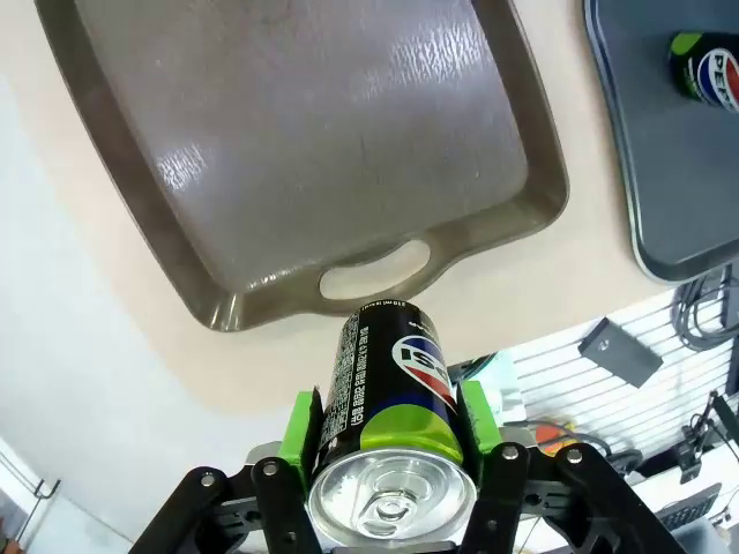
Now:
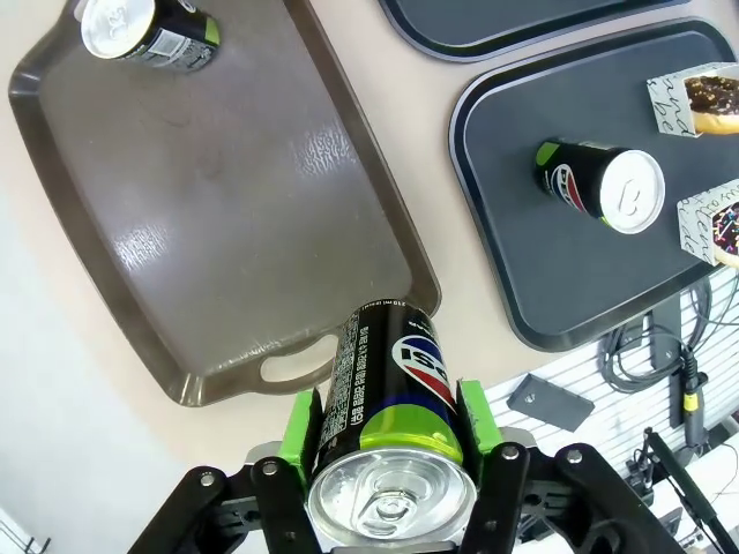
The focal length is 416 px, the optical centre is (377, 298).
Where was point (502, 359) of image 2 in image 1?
[612, 288]
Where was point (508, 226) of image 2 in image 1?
[638, 124]
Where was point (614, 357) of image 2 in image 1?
[691, 307]
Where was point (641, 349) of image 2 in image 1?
[715, 302]
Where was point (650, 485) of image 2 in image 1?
[699, 455]
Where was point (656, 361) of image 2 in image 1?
[726, 318]
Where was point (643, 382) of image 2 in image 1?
[711, 340]
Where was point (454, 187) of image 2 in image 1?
[583, 66]
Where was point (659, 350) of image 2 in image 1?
[731, 306]
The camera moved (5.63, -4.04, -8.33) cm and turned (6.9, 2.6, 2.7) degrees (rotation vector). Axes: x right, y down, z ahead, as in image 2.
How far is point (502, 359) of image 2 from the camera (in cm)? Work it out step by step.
Match in image 1: (612, 288)
Lens distortion: too large to triangulate
Depth: about 40.2 cm
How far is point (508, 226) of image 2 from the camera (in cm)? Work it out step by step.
Match in image 1: (638, 124)
Lens distortion: too large to triangulate
Depth: about 34.4 cm
